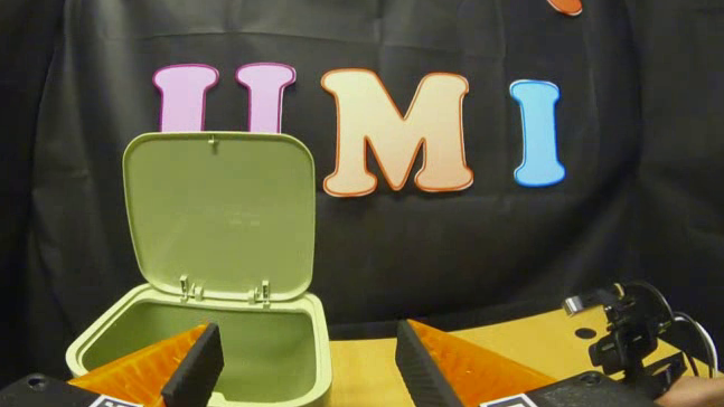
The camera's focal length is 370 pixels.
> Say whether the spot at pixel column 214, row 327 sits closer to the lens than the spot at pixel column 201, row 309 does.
yes
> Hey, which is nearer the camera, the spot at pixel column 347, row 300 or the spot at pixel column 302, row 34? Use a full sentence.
For the spot at pixel column 347, row 300 versus the spot at pixel column 302, row 34, closer to the camera is the spot at pixel column 302, row 34.
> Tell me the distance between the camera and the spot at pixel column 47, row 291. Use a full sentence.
The spot at pixel column 47, row 291 lies at roughly 60.6cm from the camera.
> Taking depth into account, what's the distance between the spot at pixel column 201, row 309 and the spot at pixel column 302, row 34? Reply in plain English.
Straight-line distance, the spot at pixel column 201, row 309 to the spot at pixel column 302, row 34: 61.5cm.
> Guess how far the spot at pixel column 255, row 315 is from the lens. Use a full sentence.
The distance from the camera to the spot at pixel column 255, row 315 is 34.4cm.
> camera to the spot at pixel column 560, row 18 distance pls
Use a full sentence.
Along the camera's viewing axis, the spot at pixel column 560, row 18 is 70.5cm out.
